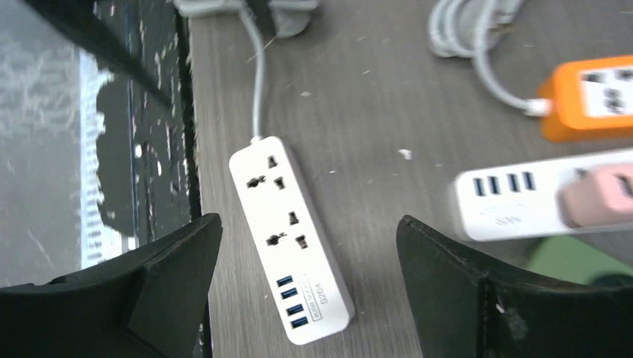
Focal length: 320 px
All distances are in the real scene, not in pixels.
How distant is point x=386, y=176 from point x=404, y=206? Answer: approximately 2.8 centimetres
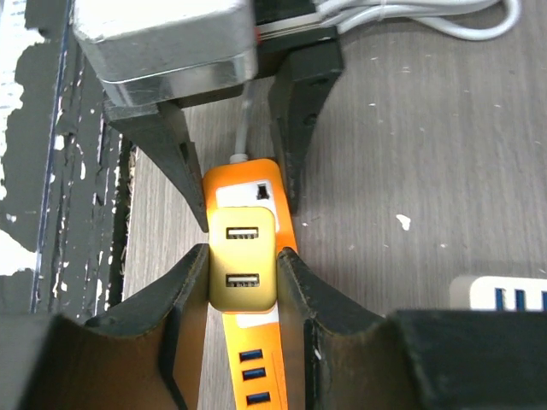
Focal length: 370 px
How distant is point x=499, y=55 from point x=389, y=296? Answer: approximately 17.6 centimetres
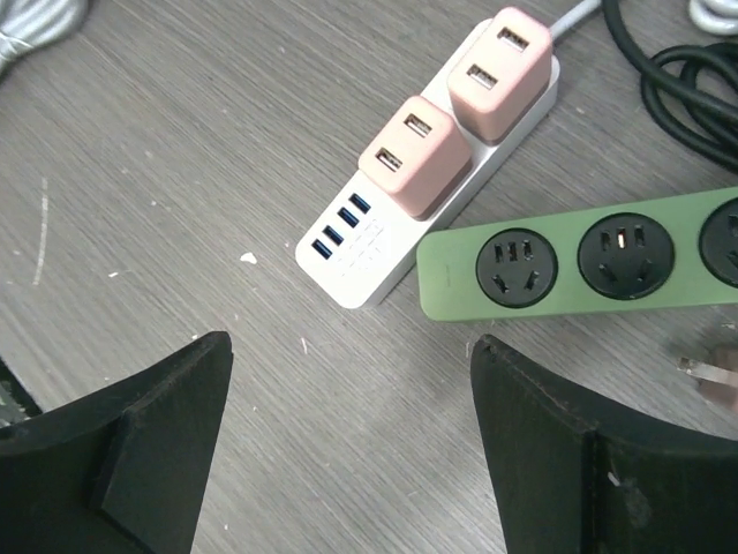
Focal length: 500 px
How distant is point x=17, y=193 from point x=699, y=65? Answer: approximately 44.1 centimetres
